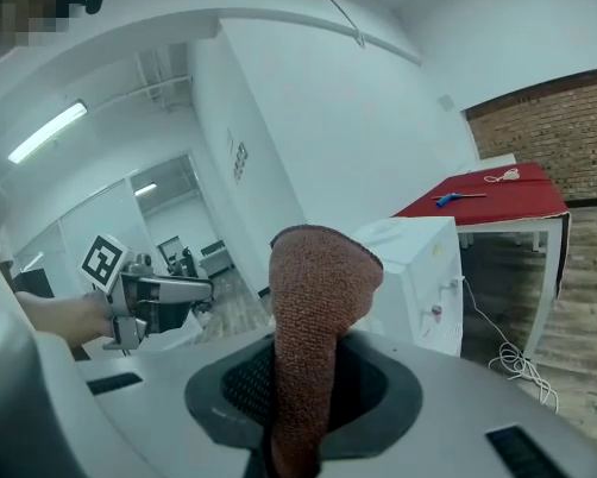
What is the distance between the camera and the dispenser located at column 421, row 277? In camera coordinates, the dispenser located at column 421, row 277 has a depth of 1.0 feet.
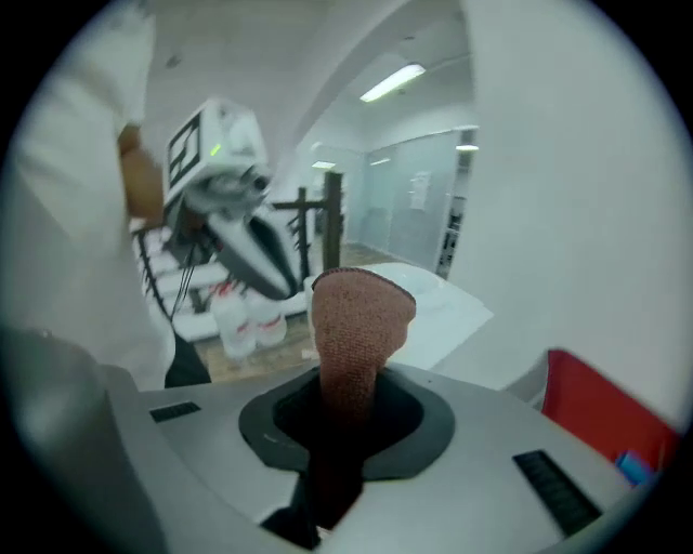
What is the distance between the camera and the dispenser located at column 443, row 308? In camera coordinates, the dispenser located at column 443, row 308 has a depth of 0.8 feet.
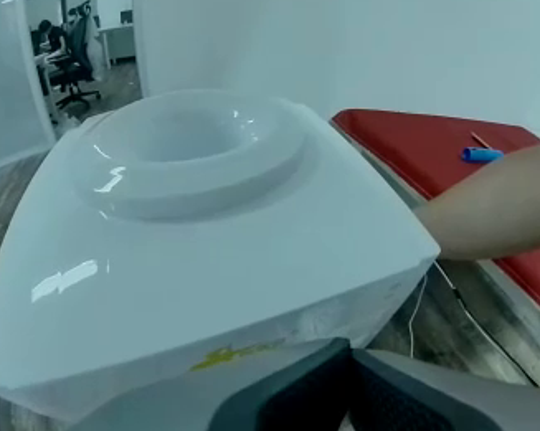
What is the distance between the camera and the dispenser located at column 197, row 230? In camera coordinates, the dispenser located at column 197, row 230 has a depth of 0.5 feet.
